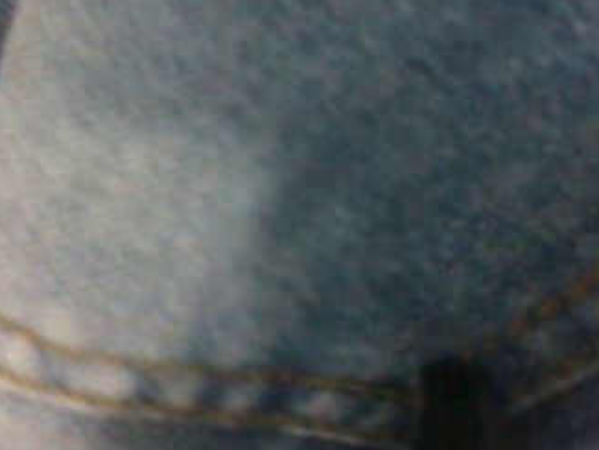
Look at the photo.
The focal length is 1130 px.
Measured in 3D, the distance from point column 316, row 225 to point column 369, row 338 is 13 millimetres.
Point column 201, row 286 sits 115 millimetres from the camera.
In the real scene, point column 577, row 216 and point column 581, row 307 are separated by 10 millimetres, point to point.
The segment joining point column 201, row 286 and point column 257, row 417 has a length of 15 millimetres.
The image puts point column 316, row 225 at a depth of 114 millimetres.
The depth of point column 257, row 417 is 118 millimetres.
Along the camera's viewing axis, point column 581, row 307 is 117 millimetres out.
